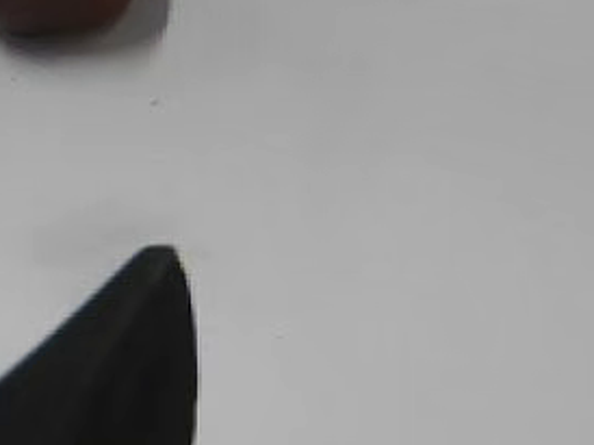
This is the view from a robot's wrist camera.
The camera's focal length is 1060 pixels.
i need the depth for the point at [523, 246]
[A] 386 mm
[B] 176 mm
A

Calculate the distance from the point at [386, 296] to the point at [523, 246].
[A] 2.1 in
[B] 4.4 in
A

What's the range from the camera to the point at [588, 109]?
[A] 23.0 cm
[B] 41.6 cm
B

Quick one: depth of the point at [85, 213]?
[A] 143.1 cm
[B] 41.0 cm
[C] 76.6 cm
B

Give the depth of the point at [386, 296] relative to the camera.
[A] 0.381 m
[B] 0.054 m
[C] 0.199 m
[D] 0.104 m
A

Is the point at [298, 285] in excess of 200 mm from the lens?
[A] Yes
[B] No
A

